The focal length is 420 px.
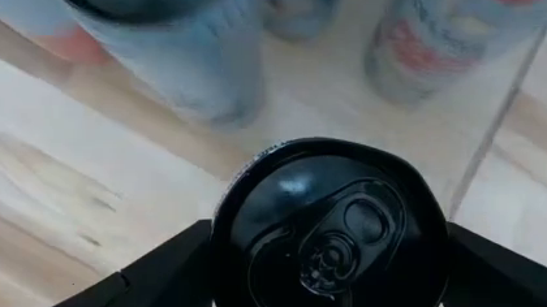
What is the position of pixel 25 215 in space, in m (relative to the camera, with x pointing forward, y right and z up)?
(0.300, -0.174, -0.044)

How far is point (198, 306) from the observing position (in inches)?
3.47

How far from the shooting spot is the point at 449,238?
0.093 metres

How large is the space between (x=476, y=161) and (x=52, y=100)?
309mm

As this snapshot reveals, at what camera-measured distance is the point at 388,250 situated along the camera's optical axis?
93mm

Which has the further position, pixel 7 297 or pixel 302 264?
pixel 7 297

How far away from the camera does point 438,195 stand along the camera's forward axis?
11.30 inches

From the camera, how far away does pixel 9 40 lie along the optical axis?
31.8 centimetres

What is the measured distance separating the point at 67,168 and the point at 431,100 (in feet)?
0.862

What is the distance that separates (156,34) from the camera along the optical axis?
111 millimetres

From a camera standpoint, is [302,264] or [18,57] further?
[18,57]

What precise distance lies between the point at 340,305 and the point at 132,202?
0.239m

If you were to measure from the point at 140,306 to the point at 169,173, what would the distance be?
247mm

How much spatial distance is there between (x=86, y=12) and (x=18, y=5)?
0.324 feet

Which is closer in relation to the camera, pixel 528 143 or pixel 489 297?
pixel 489 297

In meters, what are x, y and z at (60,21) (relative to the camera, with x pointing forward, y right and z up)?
(0.202, -0.099, 0.062)

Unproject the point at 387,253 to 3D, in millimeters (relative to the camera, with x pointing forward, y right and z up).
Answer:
(93, 25, -22)

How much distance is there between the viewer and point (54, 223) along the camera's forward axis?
0.982 ft

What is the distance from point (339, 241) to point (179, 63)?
0.077m

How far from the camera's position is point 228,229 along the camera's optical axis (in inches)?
3.79

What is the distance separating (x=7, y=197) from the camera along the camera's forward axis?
302 millimetres
